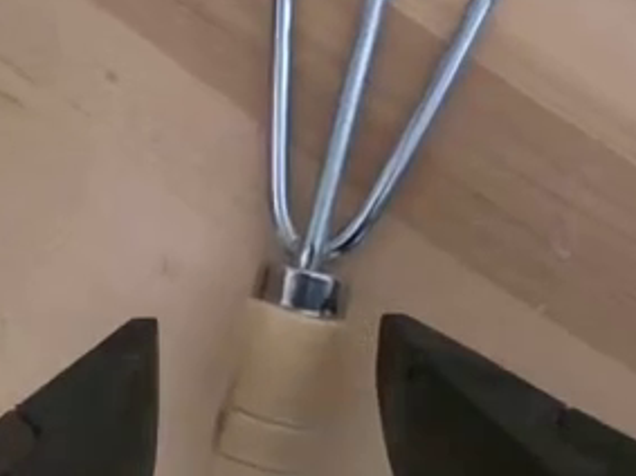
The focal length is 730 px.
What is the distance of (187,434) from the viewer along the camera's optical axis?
0.125m

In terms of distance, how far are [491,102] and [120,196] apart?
0.064 metres

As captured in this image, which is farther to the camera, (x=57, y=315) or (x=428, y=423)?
(x=57, y=315)

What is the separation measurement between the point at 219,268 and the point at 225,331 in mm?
11

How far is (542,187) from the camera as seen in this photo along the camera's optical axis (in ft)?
0.396

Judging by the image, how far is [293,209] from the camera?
123 mm

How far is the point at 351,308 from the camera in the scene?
0.123 metres

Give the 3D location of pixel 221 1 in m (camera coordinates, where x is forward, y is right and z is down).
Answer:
(0.124, -0.017, -0.041)

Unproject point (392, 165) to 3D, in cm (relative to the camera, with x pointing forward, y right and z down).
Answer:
(12.1, 1.1, -1.2)

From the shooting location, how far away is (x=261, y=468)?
11.6cm

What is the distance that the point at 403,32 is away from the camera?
0.399 ft

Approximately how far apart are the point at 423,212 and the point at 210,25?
48 mm

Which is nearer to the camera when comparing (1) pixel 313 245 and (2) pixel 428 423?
(2) pixel 428 423

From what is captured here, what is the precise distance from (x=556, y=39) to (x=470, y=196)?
28mm

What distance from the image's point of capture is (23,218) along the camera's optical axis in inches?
4.98

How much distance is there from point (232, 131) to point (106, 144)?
23 mm

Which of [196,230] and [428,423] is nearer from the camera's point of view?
[428,423]

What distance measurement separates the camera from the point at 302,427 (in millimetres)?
117

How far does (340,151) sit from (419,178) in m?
0.013

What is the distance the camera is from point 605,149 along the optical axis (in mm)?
120

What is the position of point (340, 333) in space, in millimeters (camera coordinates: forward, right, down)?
(119, 3, 15)
